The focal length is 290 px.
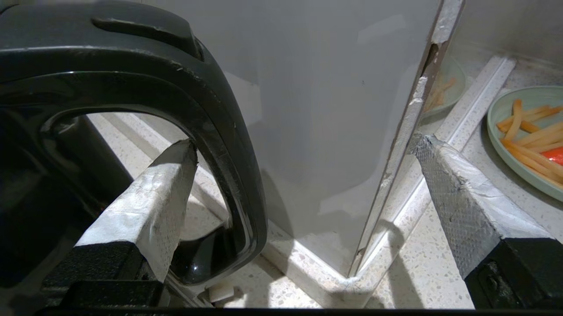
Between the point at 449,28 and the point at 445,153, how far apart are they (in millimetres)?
51

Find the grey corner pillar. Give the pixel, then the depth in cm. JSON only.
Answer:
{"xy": [334, 110], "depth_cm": 10.6}

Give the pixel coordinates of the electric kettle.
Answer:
[211, 114]

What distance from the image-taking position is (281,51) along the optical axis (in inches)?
4.12

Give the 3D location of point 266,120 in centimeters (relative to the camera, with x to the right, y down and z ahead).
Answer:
(-0.8, -2.1, 14.0)

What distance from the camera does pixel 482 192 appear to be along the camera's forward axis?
0.291ft

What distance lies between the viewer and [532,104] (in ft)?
1.174

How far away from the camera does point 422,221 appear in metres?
0.277

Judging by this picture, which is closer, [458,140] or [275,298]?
[275,298]

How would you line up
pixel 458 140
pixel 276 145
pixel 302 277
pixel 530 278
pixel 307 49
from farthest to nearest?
pixel 458 140, pixel 302 277, pixel 276 145, pixel 307 49, pixel 530 278

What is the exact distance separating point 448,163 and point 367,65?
1.91 inches

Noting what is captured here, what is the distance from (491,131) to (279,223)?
10.61 inches

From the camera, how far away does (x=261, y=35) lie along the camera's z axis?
0.107 meters

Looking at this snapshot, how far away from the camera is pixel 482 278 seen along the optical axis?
82 mm

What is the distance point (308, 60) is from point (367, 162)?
0.045 metres

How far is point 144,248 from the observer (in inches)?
3.09

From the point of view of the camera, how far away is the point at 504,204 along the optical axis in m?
0.084

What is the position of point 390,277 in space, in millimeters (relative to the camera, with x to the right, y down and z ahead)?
(93, 98, 245)
